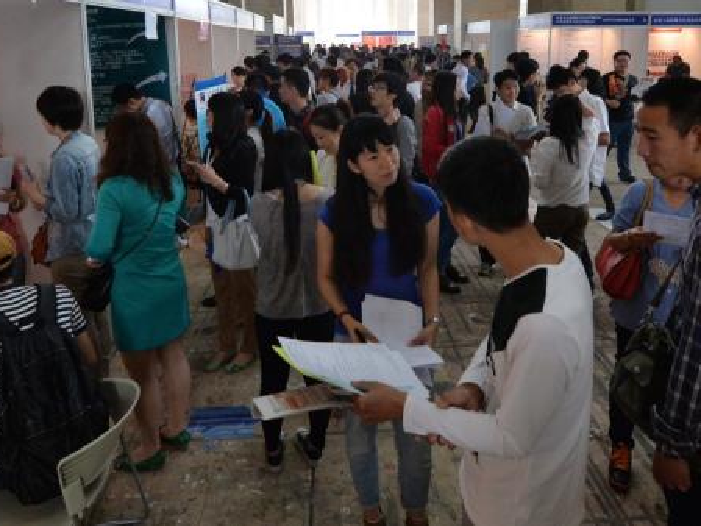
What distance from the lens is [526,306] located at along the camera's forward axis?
1.44 m

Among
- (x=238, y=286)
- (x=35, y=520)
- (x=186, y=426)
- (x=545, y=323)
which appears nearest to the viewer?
(x=545, y=323)

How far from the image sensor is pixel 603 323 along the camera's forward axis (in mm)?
5085

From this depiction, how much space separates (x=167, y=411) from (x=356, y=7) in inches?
2768

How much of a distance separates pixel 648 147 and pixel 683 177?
103mm

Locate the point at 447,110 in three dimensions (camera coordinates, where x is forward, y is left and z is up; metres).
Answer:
(5.81, -0.73, 1.15)

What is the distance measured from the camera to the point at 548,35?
41.7ft

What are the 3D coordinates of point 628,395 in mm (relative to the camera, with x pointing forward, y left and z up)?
(1865, -673, -322)

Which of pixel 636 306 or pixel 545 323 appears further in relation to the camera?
pixel 636 306

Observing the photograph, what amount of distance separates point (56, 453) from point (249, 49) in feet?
34.1

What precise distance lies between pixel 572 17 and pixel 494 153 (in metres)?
12.0

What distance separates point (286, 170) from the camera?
3.03m

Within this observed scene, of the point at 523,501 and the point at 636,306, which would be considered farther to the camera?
the point at 636,306

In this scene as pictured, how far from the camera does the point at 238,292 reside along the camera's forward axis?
4700mm

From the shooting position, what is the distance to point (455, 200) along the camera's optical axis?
153 cm

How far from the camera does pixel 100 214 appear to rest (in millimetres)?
3104

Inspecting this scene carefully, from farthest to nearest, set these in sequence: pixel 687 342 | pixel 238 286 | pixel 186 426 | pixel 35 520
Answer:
pixel 238 286
pixel 186 426
pixel 35 520
pixel 687 342

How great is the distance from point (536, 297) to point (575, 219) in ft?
11.8

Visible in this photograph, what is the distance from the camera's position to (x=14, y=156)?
4.32 m

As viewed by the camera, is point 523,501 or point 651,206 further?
point 651,206

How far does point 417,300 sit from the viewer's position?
2.76 metres

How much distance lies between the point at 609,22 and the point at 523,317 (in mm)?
12334

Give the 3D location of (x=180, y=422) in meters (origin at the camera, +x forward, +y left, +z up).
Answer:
(3.70, 0.80, -0.75)
